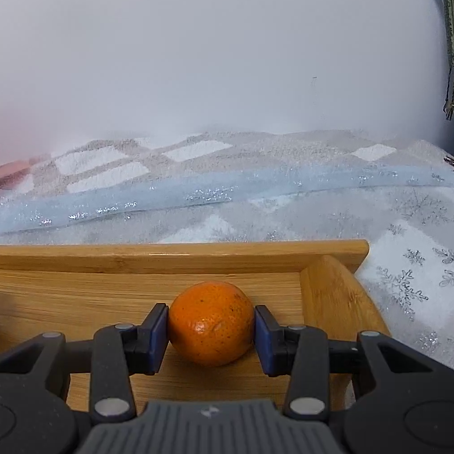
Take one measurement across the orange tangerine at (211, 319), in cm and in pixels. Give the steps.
Actual span ≈ 3.6 cm
Endpoints: (211, 281), (211, 367)
Apparent span = 367 − 281 = 86 px
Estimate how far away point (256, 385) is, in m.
0.15
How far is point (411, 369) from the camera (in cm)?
7.0
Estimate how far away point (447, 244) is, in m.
0.23
